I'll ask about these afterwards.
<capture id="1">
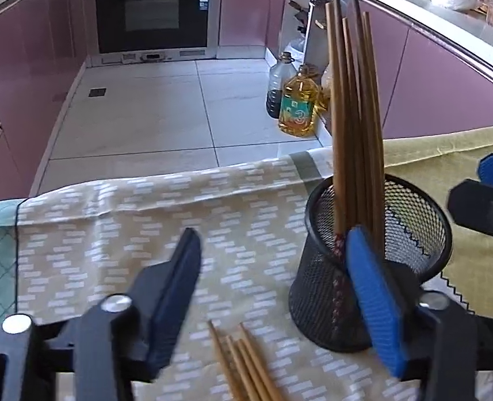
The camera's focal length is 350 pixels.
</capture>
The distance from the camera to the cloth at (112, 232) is 10.9 in.
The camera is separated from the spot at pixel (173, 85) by 77.9 in.
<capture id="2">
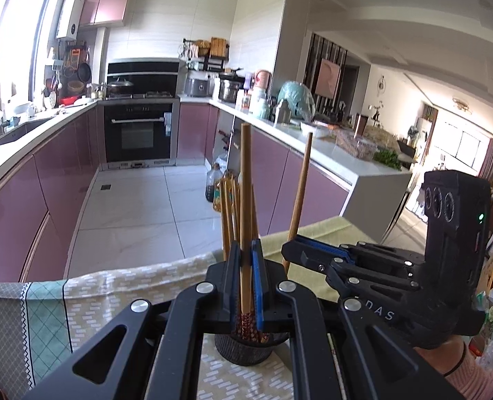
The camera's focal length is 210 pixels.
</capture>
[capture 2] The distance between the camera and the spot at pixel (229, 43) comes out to 86.5 in.
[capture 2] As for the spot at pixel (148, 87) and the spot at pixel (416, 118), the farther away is the spot at pixel (416, 118).
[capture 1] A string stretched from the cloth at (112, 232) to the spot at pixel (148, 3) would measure 83.3 in.
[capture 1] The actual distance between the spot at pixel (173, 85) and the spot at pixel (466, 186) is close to 80.5 in.
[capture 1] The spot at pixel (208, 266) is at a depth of 10.8 in.
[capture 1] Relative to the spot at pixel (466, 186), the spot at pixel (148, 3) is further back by 70.7 in.
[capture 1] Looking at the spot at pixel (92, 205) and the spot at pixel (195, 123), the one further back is the spot at pixel (195, 123).
